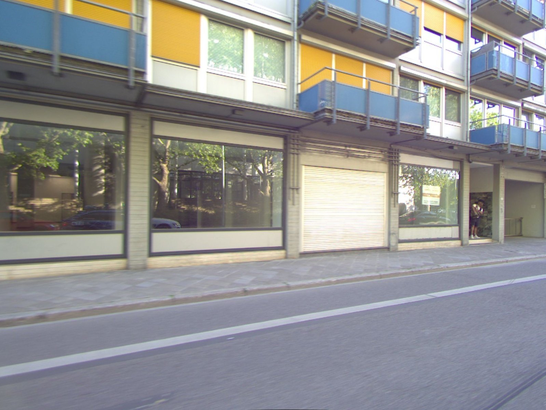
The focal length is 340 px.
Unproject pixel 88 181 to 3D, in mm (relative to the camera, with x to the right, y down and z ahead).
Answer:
(-10401, -1250, 19623)

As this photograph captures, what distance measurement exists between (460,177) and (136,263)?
12118 mm

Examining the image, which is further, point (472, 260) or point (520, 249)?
point (520, 249)

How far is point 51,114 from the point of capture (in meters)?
7.08

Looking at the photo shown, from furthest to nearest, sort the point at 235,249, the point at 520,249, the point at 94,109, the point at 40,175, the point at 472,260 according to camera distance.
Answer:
the point at 40,175 > the point at 520,249 > the point at 472,260 > the point at 235,249 > the point at 94,109

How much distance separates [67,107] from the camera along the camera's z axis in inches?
282

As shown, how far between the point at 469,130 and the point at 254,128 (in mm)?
9266

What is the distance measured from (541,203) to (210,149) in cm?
1776

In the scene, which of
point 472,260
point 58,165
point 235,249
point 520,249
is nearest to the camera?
point 235,249

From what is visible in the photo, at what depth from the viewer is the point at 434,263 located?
890 cm

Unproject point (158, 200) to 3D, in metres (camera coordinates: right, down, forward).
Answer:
(-7.07, -0.25, 21.31)

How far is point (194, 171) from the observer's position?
1845cm

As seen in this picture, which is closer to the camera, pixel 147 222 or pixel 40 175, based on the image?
pixel 147 222

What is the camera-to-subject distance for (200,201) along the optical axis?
1727 centimetres

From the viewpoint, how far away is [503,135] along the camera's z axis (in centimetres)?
1197

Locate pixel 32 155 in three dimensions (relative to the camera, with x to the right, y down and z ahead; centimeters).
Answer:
(-1007, -199, 1474)

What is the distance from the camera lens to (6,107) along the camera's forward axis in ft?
22.2

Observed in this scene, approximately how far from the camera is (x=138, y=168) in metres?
7.70

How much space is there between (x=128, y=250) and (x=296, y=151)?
4.90 metres

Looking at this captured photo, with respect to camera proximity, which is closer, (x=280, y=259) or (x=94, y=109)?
(x=94, y=109)

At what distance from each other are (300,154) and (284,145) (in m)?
0.59

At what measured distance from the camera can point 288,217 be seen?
9.47 metres

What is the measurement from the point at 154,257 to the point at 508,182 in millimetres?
19772
